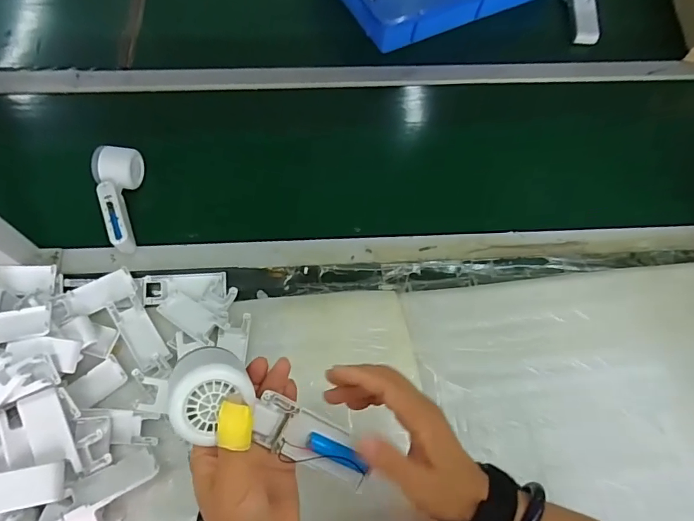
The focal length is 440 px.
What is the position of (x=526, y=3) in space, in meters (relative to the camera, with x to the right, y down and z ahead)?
(0.352, -0.504, 0.911)

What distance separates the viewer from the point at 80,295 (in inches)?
21.70

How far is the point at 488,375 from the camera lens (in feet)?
1.85

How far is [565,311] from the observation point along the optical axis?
2.002 feet

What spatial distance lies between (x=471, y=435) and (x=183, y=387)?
0.38 meters

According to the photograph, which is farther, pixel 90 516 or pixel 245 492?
pixel 90 516

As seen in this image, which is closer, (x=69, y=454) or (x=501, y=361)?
(x=69, y=454)

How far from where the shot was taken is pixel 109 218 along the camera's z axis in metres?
0.58

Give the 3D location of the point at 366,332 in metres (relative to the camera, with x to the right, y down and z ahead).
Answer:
(0.025, 0.096, 0.582)

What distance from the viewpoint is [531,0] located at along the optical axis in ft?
2.98

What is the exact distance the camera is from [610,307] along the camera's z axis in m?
0.62

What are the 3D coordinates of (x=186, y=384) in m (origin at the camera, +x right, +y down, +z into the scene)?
(-0.107, 0.083, 0.285)

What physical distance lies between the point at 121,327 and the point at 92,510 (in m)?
0.20

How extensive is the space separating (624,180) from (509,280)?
1.627ft

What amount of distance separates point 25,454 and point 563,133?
108.3 cm

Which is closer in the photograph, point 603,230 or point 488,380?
point 488,380

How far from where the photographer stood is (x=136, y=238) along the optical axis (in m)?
0.62

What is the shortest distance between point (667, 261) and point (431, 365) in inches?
14.84

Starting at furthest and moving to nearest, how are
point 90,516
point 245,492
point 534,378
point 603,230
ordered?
point 603,230 > point 534,378 > point 90,516 > point 245,492

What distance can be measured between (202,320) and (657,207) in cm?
88.7

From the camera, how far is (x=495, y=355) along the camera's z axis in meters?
0.57

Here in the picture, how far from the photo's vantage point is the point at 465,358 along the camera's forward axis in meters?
0.56

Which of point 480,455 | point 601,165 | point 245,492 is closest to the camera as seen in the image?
point 245,492
